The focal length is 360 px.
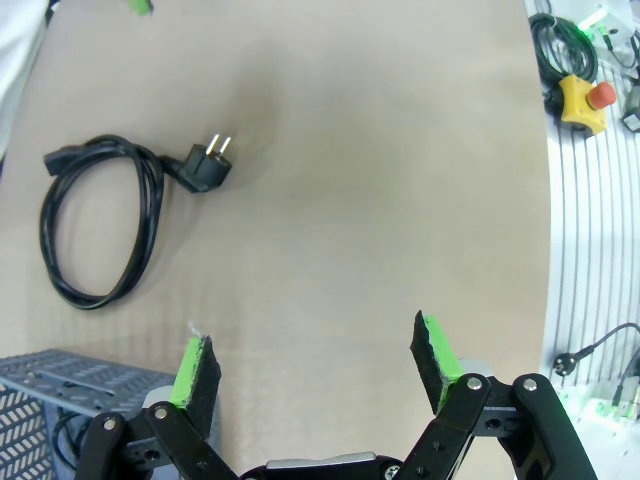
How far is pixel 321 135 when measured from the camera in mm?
313

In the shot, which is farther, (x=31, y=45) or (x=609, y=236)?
(x=609, y=236)

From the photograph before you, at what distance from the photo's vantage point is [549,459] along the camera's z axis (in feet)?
0.204

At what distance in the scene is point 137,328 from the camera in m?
0.292

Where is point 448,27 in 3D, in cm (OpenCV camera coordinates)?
(15.2, -24.6, 33.4)

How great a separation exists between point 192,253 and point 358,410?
0.647 feet

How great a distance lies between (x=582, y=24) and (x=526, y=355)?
1.933ft

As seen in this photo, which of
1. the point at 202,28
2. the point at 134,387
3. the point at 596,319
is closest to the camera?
the point at 134,387

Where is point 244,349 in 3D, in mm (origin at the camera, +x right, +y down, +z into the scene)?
(-58, 86, 294)

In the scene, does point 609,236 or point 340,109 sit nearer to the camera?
point 340,109

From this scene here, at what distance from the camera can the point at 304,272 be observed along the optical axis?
11.87 inches

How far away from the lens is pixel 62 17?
12.55 inches

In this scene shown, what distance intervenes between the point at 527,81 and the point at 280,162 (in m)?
0.296

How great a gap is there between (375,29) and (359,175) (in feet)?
0.549

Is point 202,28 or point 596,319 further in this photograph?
point 596,319

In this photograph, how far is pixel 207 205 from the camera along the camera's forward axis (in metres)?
0.304

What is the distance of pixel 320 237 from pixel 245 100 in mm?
146

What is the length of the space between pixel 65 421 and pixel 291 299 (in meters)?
0.266

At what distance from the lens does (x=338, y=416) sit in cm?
29.0

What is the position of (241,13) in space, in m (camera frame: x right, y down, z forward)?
(-0.076, -0.248, 0.324)

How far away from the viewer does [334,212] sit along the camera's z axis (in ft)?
1.007

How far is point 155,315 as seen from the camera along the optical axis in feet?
0.963

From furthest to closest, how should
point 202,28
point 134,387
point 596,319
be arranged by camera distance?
point 596,319
point 202,28
point 134,387
